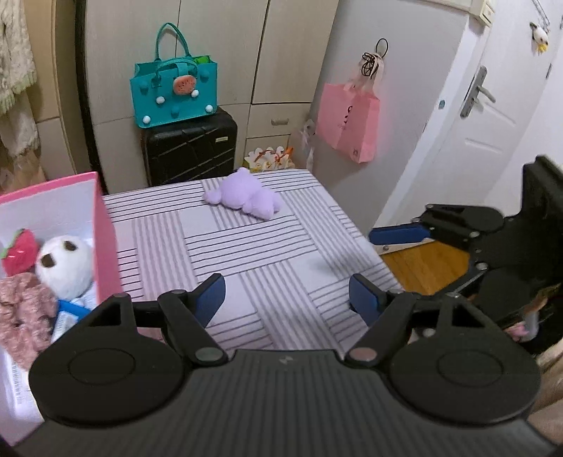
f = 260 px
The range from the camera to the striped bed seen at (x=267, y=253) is 363 millimetres.
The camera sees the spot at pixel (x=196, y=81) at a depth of 743 millimetres.
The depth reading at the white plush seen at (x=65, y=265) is 204 millimetres.
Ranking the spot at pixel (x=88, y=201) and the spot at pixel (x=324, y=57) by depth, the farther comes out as the spot at pixel (x=324, y=57).
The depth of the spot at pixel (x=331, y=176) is 1255 millimetres.
